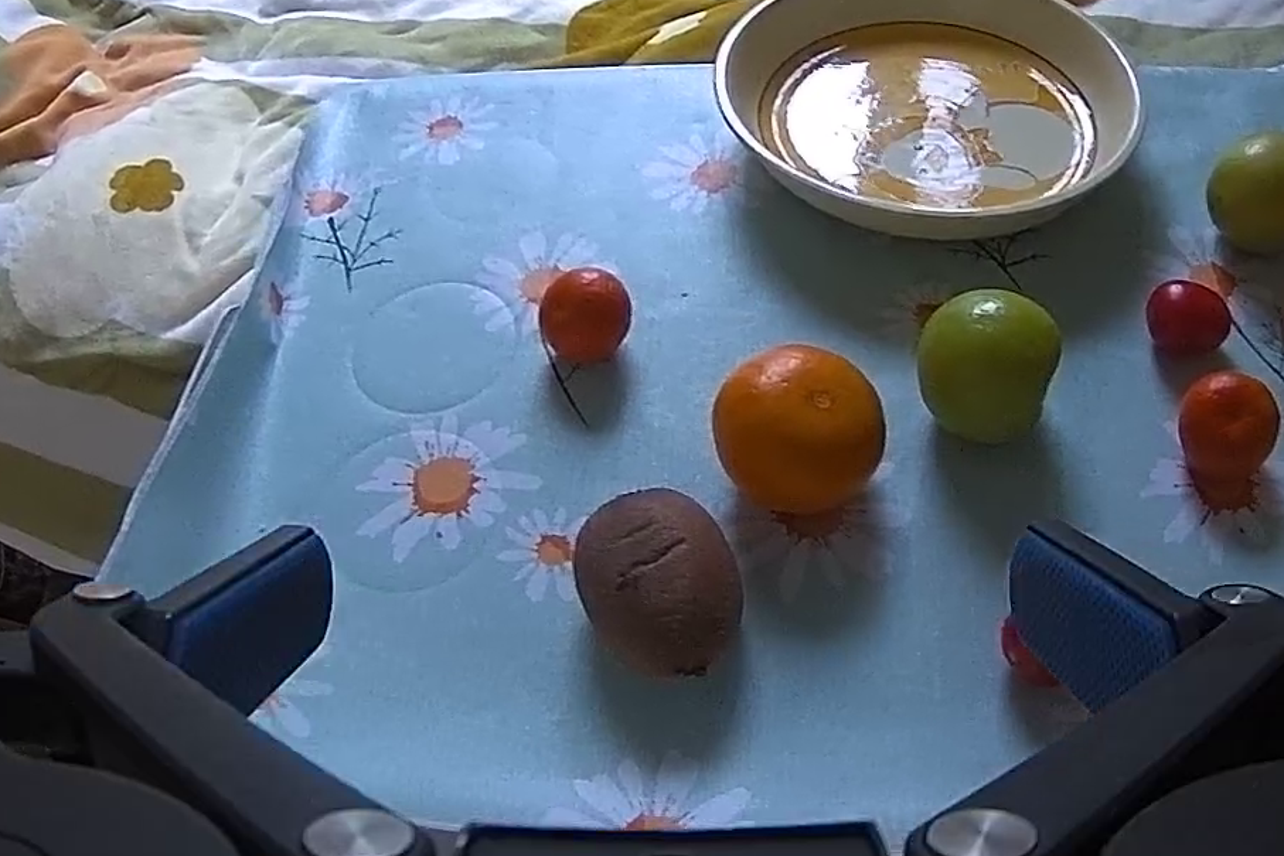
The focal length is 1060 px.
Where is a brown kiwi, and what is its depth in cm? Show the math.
Pixel: (660, 577)
Endpoints: (617, 497), (706, 674)
Size in pixels = √((706 − 617)² + (674 − 497)²) = 198 px
Physical size ≈ 6.3 cm
Distance from the camera = focal length × physical size / size in pixels = 1060 × 6.3 / 198 = 33.7 cm
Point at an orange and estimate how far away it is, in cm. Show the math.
Pixel: (797, 429)
Endpoints: (735, 368), (861, 494)
Size in pixels = √((861 − 735)² + (494 − 368)²) = 178 px
Physical size ≈ 5.9 cm
Distance from the camera = focal length × physical size / size in pixels = 1060 × 5.9 / 178 = 35.1 cm
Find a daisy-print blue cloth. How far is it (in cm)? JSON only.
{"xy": [462, 362], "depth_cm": 42.1}
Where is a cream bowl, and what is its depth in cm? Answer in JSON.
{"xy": [929, 23], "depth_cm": 54.1}
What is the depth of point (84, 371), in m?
0.73
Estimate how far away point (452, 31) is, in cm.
94.6
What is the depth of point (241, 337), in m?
0.41
